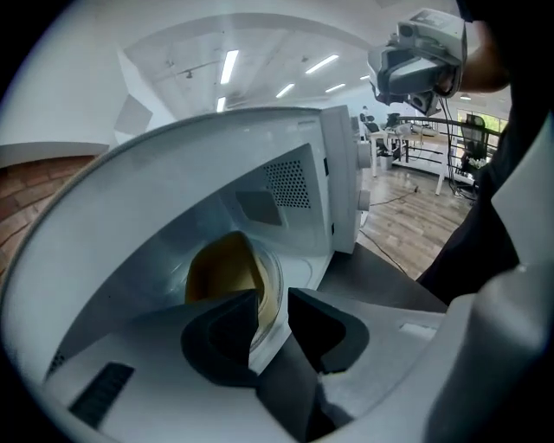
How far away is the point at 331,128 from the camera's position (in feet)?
0.40

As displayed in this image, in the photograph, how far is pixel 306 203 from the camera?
6.57 inches

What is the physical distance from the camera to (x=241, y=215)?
0.953 ft

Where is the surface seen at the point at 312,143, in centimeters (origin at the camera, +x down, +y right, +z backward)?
(-8.0, 3.6, -11.7)

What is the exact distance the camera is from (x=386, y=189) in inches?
63.06

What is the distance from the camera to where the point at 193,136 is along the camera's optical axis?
0.146ft

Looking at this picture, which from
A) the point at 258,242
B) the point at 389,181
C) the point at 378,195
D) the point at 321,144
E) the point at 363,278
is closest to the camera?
the point at 321,144

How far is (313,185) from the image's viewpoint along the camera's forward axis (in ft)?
0.47

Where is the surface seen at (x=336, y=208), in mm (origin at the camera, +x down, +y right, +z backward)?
(-20, 90, -186)

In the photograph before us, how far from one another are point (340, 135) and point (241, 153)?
12.6cm

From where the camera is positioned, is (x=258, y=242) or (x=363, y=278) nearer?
(x=363, y=278)

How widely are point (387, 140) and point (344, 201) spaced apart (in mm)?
3248

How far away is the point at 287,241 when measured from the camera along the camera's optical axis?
242mm

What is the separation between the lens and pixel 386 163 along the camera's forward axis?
6.753ft

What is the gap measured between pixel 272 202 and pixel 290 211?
33 mm

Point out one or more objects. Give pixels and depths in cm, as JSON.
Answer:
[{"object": "open white microwave", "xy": [339, 173], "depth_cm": 15.3}]

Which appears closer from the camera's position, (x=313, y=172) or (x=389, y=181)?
(x=313, y=172)

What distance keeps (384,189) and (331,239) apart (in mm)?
2130
